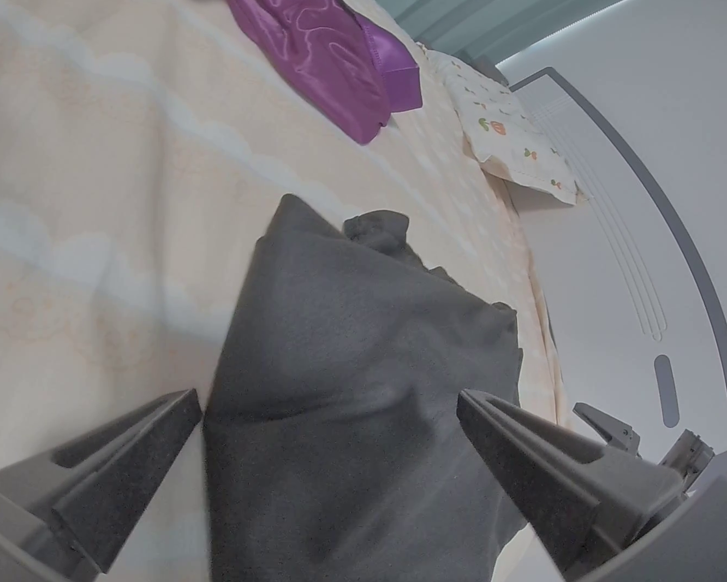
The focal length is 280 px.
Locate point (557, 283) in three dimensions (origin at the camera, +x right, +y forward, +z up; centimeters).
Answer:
(51.8, 68.7, 0.9)

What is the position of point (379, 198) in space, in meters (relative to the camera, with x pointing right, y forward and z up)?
(0.012, 0.195, 0.065)

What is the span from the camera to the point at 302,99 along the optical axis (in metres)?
0.16

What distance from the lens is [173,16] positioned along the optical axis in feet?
0.29

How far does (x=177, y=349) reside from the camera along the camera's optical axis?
7.3 centimetres

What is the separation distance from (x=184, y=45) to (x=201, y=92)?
0.117 feet

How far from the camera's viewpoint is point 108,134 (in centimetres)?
6.4

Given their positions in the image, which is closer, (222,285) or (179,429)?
(179,429)

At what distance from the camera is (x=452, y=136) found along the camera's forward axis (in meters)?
0.54

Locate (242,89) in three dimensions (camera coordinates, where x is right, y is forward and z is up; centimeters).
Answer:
(-6.2, 11.7, 10.5)

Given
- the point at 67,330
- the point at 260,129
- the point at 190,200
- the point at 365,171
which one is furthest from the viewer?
the point at 365,171

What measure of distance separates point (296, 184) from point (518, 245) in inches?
30.58

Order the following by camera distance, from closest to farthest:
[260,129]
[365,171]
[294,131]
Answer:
[260,129], [294,131], [365,171]

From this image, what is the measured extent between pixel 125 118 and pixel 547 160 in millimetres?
881

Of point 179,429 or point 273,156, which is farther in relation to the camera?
point 273,156

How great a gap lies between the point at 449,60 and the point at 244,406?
116.3 cm

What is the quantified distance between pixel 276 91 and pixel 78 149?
0.394 feet

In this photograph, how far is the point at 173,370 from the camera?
0.07 meters

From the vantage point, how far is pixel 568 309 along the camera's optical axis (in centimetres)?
64.9

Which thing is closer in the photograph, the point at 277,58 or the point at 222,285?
the point at 222,285

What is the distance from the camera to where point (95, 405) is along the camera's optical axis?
5.1 cm

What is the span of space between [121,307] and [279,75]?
16.8 centimetres

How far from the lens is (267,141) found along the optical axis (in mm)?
124
